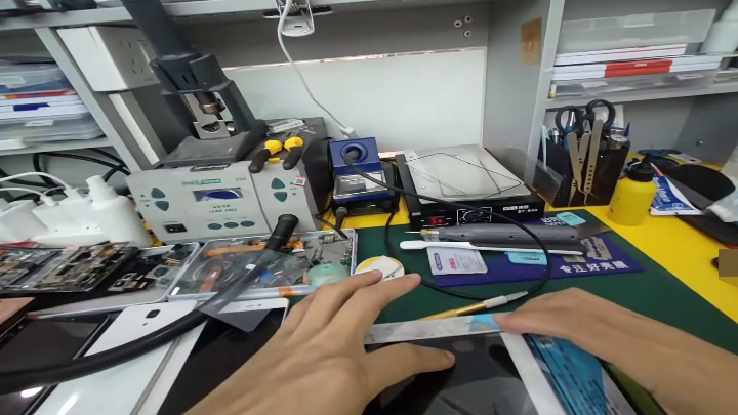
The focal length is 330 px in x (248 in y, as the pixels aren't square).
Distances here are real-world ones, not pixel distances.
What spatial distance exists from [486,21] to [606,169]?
0.335 m

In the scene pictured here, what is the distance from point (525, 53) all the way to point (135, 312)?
55.4 centimetres

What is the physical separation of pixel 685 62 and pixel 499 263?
1.217 feet

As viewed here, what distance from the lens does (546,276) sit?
31.6 cm

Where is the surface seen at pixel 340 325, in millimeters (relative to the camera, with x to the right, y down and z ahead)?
(-15, 84, 205)

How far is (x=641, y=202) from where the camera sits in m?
0.366

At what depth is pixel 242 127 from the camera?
391 mm

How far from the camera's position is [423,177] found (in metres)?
0.439

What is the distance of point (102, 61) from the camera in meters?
0.331

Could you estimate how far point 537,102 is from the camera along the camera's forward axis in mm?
374

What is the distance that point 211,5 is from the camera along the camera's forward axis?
29.5 cm

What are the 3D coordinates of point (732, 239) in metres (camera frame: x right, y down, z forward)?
(0.377, 0.041, 0.339)

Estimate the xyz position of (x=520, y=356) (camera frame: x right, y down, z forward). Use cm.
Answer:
(9.6, 12.0, 23.2)

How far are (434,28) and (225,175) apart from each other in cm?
42.0

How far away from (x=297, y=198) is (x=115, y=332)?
0.209 meters

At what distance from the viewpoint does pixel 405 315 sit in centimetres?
31.2

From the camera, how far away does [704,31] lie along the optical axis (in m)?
0.318
